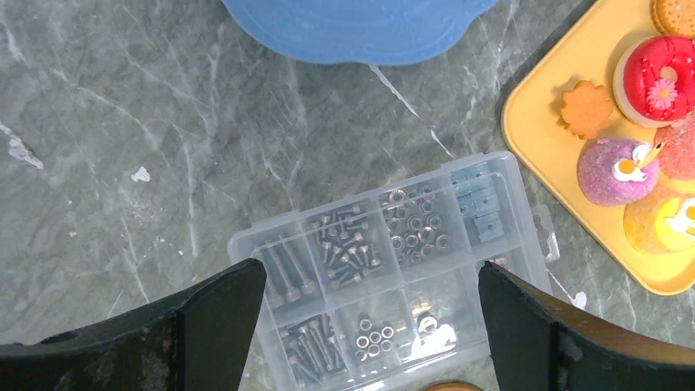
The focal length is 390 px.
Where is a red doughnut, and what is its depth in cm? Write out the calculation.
Pixel: (674, 52)
Edge pixels: (665, 36), (665, 121)
Size in pixels = 121 - 36 = 85 px
Real size: about 6.3 cm
Depth = focal length * real size / size in pixels = 390 * 6.3 / 85 = 28.9 cm
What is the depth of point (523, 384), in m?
0.10
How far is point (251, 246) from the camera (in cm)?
25.6
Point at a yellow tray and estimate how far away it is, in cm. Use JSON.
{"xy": [615, 25], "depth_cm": 31.2}
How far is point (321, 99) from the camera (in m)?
0.29
